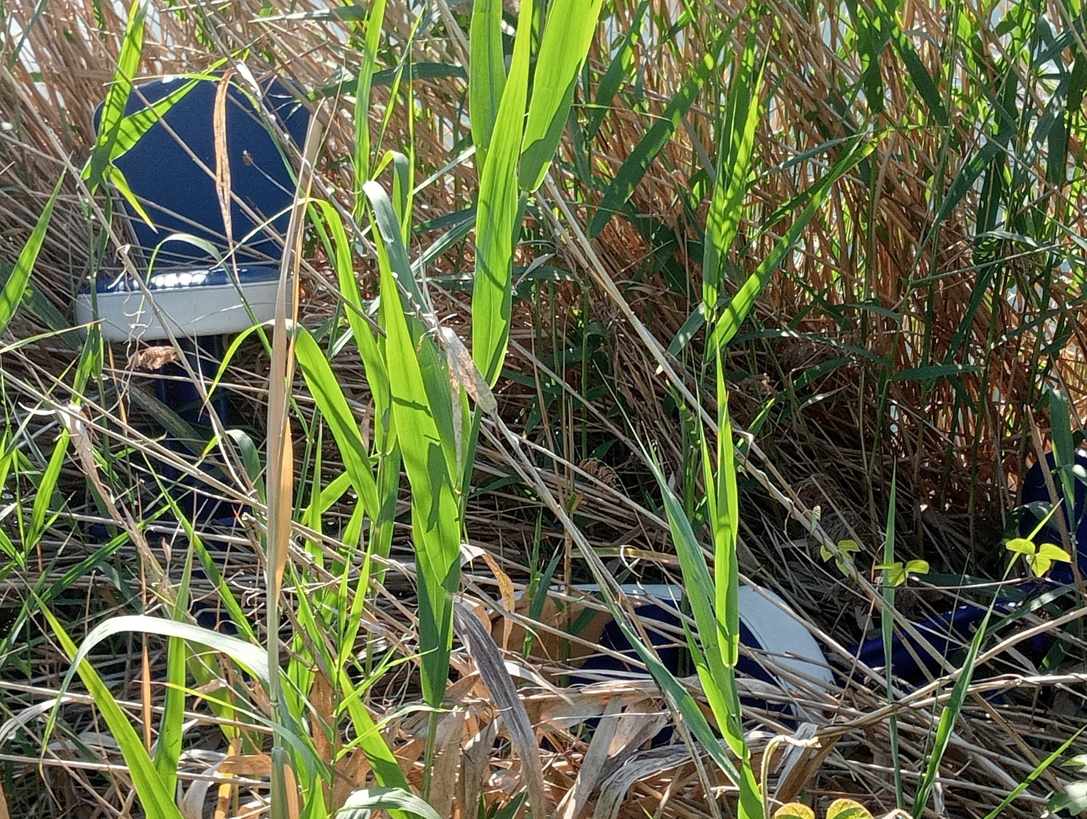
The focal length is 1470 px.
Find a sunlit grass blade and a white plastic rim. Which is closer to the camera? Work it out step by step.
Sunlit grass blade: pixel (422, 460), depth ≈ 125.8 cm
White plastic rim: pixel (761, 627), depth ≈ 185.2 cm
Comparison: 125.8 < 185.2
Closer to the camera: sunlit grass blade
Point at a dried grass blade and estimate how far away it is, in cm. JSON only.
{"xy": [503, 701], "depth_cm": 131.5}
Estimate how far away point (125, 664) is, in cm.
191.0
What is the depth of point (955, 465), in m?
2.232
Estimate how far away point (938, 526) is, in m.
2.178
